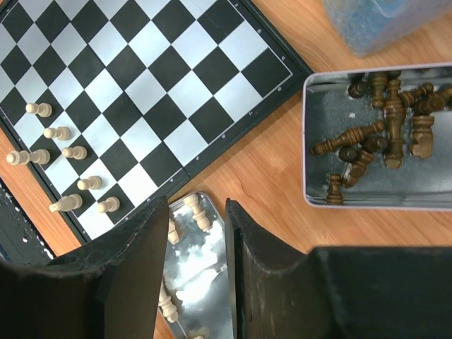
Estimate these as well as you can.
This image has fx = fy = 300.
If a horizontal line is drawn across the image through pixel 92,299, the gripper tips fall above it.
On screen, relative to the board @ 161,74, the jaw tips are lower.
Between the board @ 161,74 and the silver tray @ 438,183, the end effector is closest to the board.
